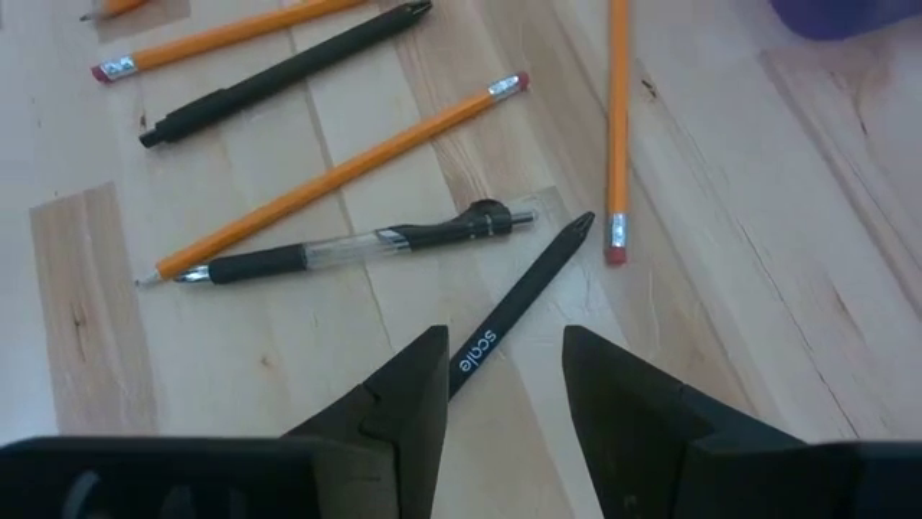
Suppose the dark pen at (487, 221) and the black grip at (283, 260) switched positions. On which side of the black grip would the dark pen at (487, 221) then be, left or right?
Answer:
Left.
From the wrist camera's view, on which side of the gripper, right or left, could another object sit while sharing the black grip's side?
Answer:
Left.
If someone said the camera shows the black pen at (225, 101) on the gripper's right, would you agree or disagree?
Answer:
Disagree.
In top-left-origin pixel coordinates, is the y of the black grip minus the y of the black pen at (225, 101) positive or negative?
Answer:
Positive.
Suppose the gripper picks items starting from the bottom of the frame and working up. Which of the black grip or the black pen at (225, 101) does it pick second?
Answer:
The black pen.
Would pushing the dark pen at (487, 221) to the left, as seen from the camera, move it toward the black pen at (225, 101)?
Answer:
Yes.
